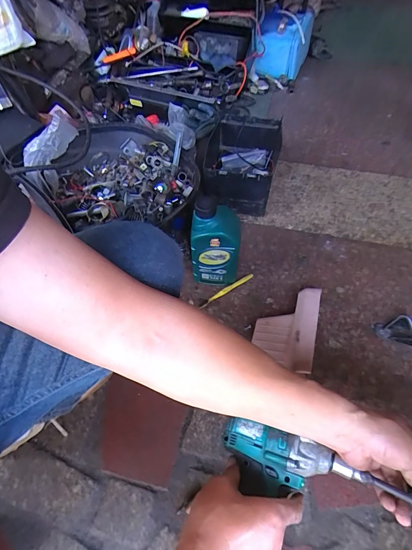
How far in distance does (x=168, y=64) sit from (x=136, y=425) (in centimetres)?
111.3

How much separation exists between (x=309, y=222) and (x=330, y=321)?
0.885 ft

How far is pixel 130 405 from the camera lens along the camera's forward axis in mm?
584

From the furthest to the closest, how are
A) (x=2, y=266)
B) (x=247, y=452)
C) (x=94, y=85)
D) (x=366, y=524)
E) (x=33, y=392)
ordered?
(x=94, y=85)
(x=366, y=524)
(x=247, y=452)
(x=33, y=392)
(x=2, y=266)

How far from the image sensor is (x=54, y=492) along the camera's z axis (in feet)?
1.665

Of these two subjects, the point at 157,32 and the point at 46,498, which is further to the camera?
the point at 157,32

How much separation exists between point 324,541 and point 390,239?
2.076 ft

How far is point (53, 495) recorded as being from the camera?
505mm

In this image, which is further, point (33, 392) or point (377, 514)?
point (377, 514)

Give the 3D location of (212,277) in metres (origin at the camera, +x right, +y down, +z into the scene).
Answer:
(0.015, 0.005, 0.684)

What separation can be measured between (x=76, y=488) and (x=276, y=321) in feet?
1.451

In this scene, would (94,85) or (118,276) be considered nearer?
(118,276)

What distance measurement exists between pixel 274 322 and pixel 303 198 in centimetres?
40.3

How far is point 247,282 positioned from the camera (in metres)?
0.708

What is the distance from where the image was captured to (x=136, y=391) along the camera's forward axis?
0.585 metres

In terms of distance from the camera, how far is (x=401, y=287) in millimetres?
703

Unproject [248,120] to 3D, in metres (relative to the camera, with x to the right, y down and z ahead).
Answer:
(0.108, -0.395, 0.805)

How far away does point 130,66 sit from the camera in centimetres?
109.2

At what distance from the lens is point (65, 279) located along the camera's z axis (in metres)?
0.220

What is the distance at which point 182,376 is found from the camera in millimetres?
287

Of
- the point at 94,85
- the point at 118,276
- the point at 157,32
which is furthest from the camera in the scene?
the point at 157,32

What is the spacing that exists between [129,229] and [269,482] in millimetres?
321

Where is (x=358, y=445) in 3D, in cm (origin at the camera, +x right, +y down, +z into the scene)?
(15.8, 17.8, 32.8)
